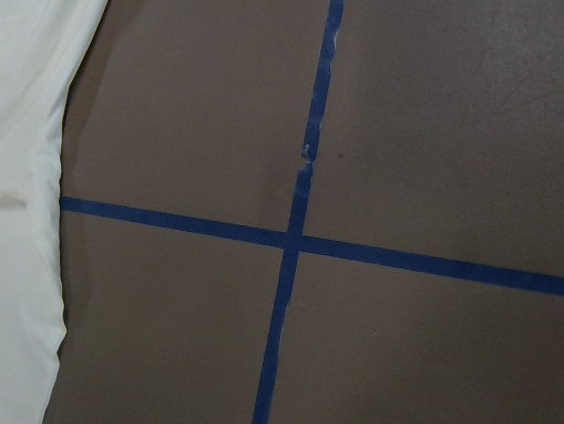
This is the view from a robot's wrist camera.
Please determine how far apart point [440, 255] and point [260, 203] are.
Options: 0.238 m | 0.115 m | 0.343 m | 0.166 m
0.115 m

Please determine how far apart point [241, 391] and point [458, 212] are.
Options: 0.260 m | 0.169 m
0.169 m

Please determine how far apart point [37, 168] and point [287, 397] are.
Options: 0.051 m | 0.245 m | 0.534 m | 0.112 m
0.245 m

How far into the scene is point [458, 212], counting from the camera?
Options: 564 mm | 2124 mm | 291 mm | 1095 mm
291 mm

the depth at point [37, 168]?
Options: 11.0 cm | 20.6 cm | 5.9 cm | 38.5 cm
38.5 cm

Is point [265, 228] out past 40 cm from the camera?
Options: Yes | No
No

